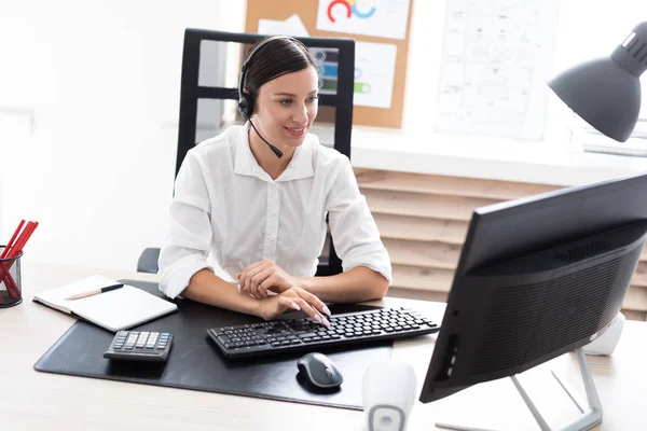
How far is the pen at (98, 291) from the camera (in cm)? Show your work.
Edges: (65, 300), (123, 284)
Actual size across the line of sight ≈ 11.8 cm
Size in pixels = √((123 − 65)² + (300 − 284)²) = 60 px
Focal length ≈ 720 px
Distance from the camera = focal length × actual size ÷ size in pixels = 720 × 11.8 ÷ 60 = 141.6 cm
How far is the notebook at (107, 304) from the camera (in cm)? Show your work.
Edges: (33, 297), (177, 308)
Actual size across the line of sight ≈ 27.2 cm
Size in pixels = √((177 − 33)² + (308 − 297)²) = 144 px
Distance from the camera = focal length × actual size ÷ size in pixels = 720 × 27.2 ÷ 144 = 136.0 cm
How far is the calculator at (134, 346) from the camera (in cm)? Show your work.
Edges: (110, 344), (171, 347)
Actual size across the line of sight ≈ 9.9 cm
Size in pixels = √((171 − 110)² + (347 − 344)²) = 61 px
Distance from the camera = focal length × actual size ÷ size in pixels = 720 × 9.9 ÷ 61 = 116.9 cm
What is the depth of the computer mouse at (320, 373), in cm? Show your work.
Edges: (307, 353), (336, 388)
Actual size across the line of sight ≈ 7.1 cm
Size in pixels = √((336 − 307)² + (388 − 353)²) = 45 px
Distance from the camera = focal length × actual size ÷ size in pixels = 720 × 7.1 ÷ 45 = 113.6 cm
